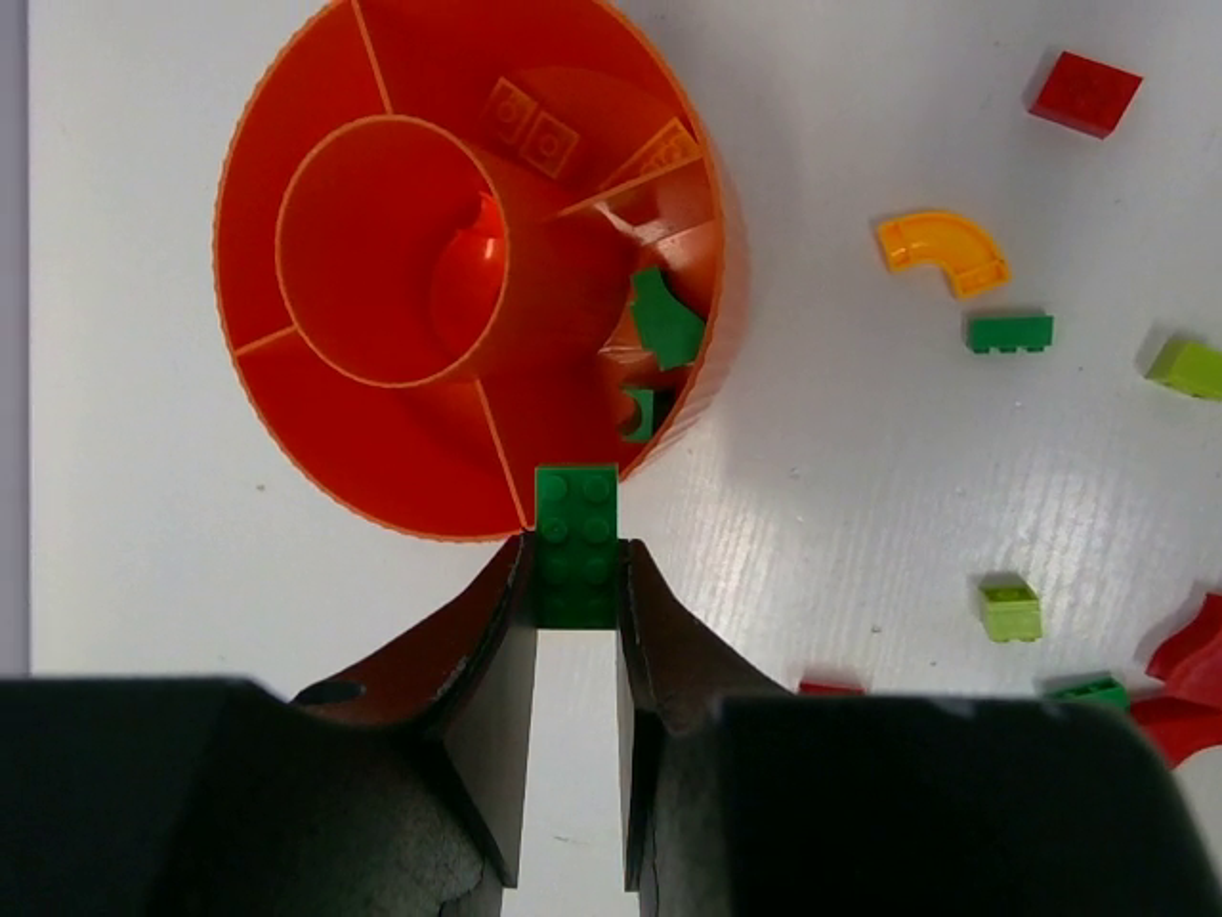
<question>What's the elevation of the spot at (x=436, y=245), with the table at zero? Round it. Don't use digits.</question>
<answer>six centimetres</answer>
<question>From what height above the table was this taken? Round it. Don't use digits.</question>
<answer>twenty-seven centimetres</answer>
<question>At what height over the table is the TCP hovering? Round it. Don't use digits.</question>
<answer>fourteen centimetres</answer>
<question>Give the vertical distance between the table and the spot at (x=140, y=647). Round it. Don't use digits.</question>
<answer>zero centimetres</answer>
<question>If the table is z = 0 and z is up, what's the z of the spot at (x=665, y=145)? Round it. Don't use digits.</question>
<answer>four centimetres</answer>
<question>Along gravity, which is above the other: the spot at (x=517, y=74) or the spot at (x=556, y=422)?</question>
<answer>the spot at (x=556, y=422)</answer>
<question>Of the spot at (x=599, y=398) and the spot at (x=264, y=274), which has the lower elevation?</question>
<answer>the spot at (x=599, y=398)</answer>
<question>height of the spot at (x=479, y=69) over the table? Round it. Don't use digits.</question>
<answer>five centimetres</answer>
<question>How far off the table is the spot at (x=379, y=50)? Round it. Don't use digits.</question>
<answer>nine centimetres</answer>
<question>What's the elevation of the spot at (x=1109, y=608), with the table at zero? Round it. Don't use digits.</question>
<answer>zero centimetres</answer>
